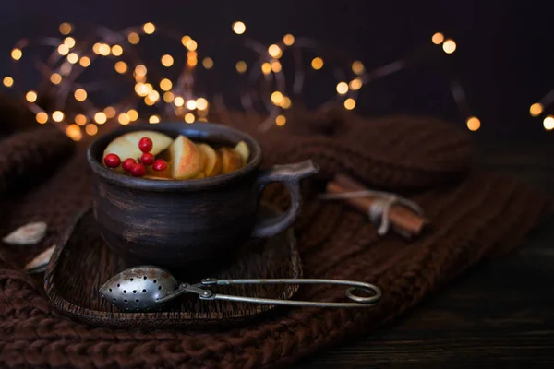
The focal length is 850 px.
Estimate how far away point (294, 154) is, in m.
0.637
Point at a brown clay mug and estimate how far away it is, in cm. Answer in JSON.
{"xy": [188, 202], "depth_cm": 47.7}
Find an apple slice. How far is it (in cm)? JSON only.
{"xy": [132, 144], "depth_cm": 52.6}
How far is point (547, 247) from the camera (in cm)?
60.0
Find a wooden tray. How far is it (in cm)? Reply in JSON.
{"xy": [188, 310], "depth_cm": 47.5}
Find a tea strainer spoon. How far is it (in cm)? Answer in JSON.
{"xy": [166, 288], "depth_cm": 47.0}
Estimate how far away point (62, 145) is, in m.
0.659
